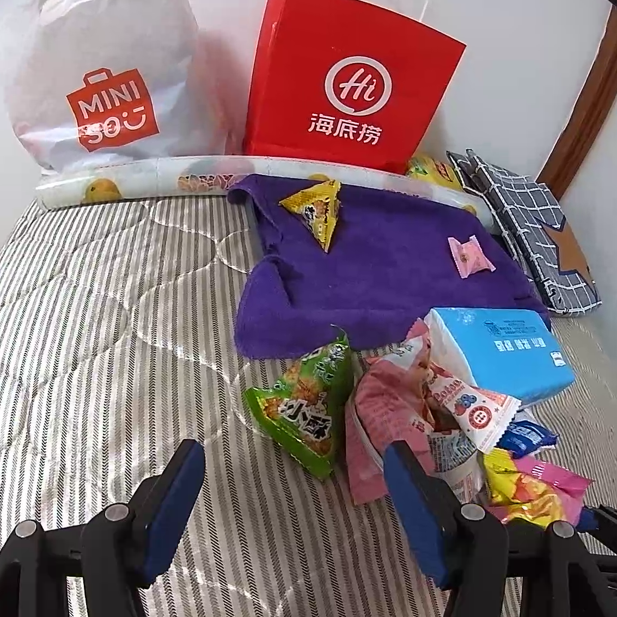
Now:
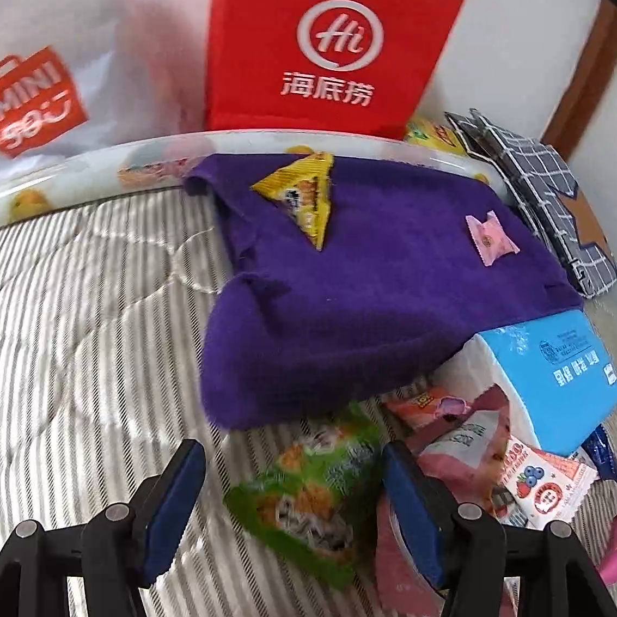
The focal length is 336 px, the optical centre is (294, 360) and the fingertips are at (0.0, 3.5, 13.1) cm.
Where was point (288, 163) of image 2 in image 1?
[309, 187]
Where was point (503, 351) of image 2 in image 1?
[451, 321]
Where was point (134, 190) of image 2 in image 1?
[187, 194]
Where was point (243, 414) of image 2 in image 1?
[261, 351]
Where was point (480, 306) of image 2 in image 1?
[449, 304]
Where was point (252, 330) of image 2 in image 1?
[275, 295]
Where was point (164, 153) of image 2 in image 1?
[216, 169]
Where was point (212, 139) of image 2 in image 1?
[253, 162]
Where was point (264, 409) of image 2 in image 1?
[277, 345]
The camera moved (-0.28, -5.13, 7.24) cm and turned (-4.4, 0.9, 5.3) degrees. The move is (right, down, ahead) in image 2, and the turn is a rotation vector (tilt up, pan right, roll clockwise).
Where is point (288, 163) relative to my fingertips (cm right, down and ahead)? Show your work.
Same point in image 1: (309, 187)
Lens distortion: too large to triangulate
Estimated depth ~ 25.6 cm
Right of the camera ~ -0.5 cm
Down from the camera ~ -17.1 cm
From the fingertips = (right, down, depth) - fingertips = (-0.5, -17.1, 25.6) - (0.0, 3.5, 13.1) = (-0.5, -20.6, 12.5) cm
Between the fingers? no
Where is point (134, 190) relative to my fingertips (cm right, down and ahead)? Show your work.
Same point in image 1: (187, 194)
Lens distortion: too large to triangulate
Estimated depth ~ 24.2 cm
Right of the camera ~ -14.0 cm
Down from the camera ~ -14.8 cm
From the fingertips = (right, down, depth) - fingertips = (-14.0, -14.8, 24.2) - (0.0, 3.5, 13.1) = (-14.0, -18.3, 11.1) cm
Between the fingers? no
